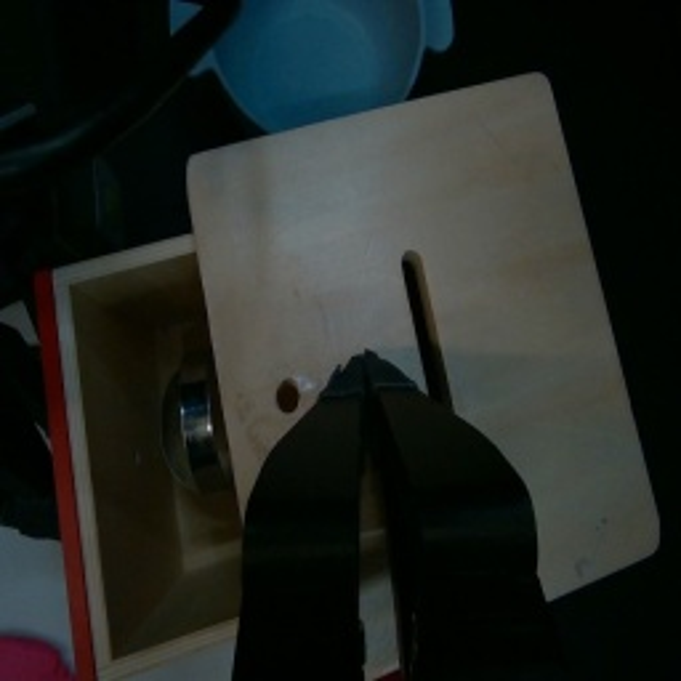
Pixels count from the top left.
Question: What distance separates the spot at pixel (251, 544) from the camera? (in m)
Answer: The camera is 0.072m from the spot at pixel (251, 544).

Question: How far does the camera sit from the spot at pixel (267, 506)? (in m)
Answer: It's roughly 0.074m from the lens.

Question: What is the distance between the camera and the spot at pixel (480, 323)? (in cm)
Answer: The camera is 14.2cm from the spot at pixel (480, 323).

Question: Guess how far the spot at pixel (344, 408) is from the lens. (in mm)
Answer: It's about 106mm away.

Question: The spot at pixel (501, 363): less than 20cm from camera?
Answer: yes

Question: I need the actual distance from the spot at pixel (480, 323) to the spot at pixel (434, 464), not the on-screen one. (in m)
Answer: Best guess: 0.069m.

